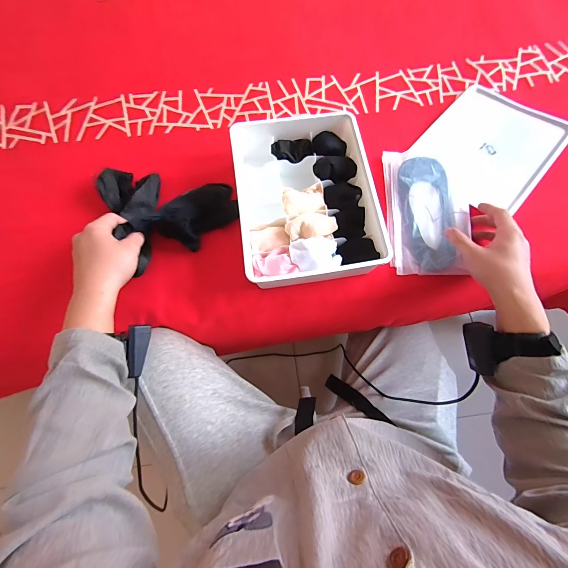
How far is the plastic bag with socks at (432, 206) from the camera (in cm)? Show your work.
Opposite edges: (423, 156), (432, 275)
Actual span ≈ 20.5 cm
Span in the image = √((432 - 423)² + (275 - 156)²) = 119 px
Focal length ≈ 290 px
Distance from the camera = focal length × actual span / span in the image = 290 × 20.5 / 119 = 50.0 cm
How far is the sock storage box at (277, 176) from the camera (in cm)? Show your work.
Opposite edges: (300, 116), (319, 281)
Actual span ≈ 28.2 cm
Span in the image = √((319 - 300)² + (281 - 116)²) = 166 px
Distance from the camera = focal length × actual span / span in the image = 290 × 28.2 / 166 = 49.3 cm
